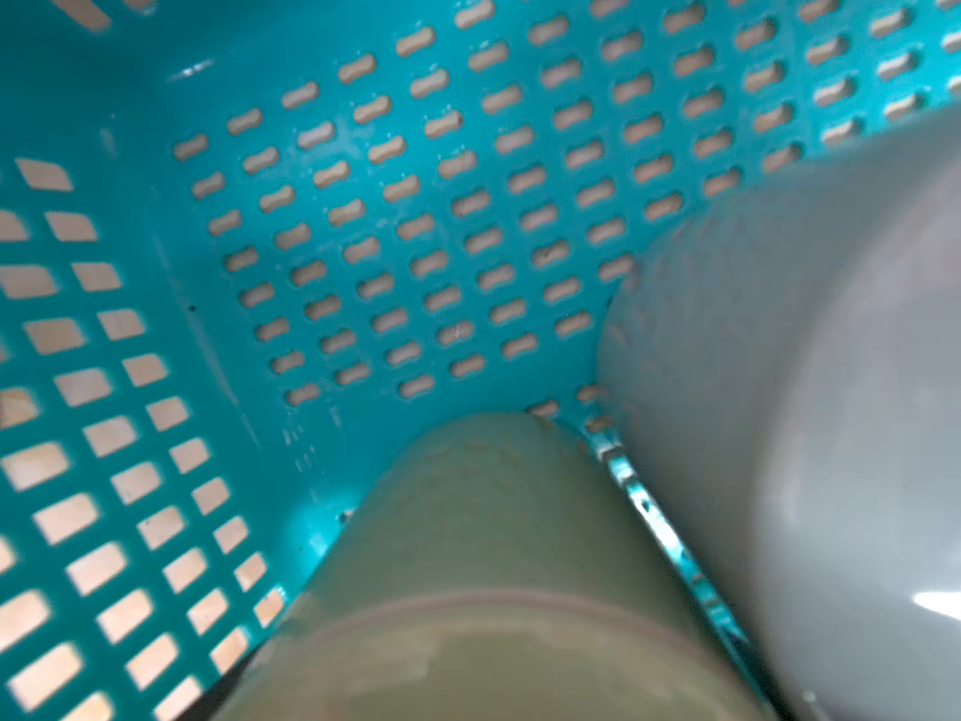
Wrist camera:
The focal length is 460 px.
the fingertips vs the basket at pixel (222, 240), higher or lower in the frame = lower
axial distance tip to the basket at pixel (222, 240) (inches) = 2.4
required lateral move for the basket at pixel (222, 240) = left
